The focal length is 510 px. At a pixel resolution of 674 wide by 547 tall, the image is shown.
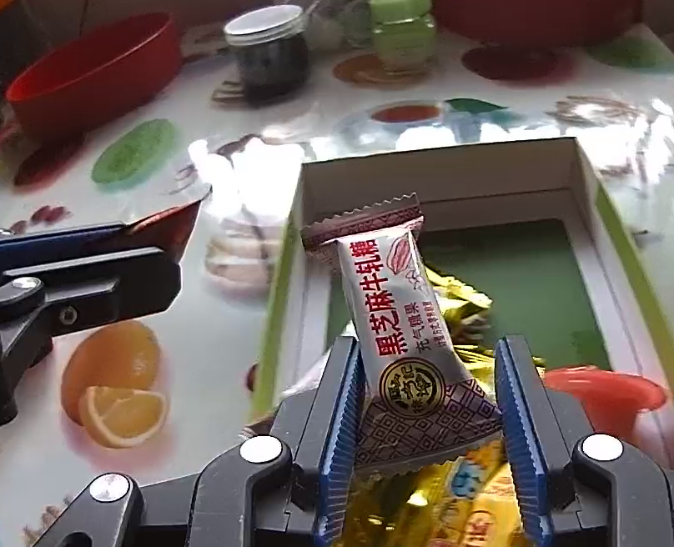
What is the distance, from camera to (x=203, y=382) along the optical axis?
9.10 inches

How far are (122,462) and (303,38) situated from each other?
357 mm

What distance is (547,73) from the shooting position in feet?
1.18

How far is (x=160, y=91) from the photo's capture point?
1.602 feet

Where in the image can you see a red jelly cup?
(606,397)

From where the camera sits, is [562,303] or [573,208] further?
[573,208]

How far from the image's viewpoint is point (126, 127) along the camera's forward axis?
44.2cm

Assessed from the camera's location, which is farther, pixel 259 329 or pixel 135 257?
pixel 259 329

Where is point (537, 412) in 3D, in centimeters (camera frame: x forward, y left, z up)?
(8.7, -3.6, -2.6)

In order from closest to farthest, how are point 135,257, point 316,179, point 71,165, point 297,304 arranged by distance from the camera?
point 135,257
point 297,304
point 316,179
point 71,165

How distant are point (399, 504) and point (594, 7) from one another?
426 millimetres

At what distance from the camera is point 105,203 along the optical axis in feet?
1.17

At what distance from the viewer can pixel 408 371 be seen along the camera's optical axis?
11.1cm

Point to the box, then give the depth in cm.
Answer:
(581, 184), 23.5 cm

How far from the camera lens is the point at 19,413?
0.24 m

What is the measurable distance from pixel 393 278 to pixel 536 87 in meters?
0.30

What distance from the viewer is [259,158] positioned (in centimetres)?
34.9

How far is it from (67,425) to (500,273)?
8.99 inches

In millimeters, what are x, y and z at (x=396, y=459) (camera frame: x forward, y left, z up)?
(113, -12, -43)
